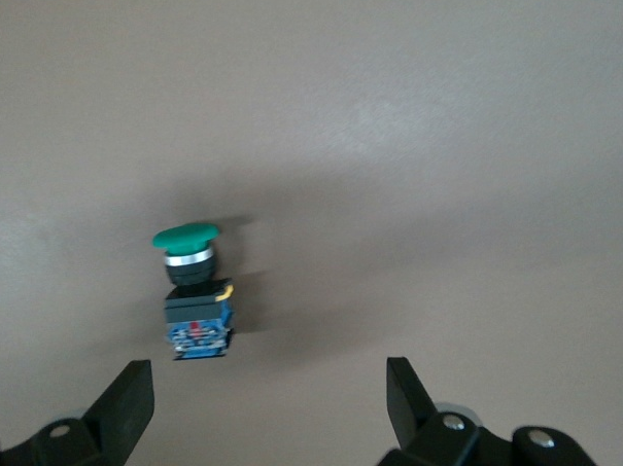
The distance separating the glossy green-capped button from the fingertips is 9.9 cm.
